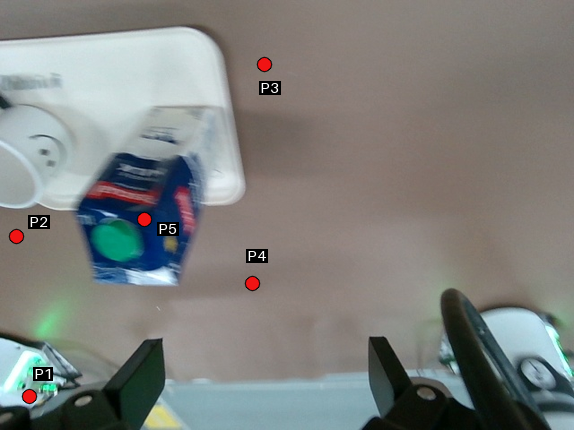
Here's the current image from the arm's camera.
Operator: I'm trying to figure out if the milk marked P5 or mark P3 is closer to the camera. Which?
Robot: The milk marked P5.
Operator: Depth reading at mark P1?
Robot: 0.852 m.
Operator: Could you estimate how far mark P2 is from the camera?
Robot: 0.554 m.
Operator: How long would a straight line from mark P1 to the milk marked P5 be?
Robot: 0.919 m.
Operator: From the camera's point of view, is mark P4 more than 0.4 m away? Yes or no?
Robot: Yes.
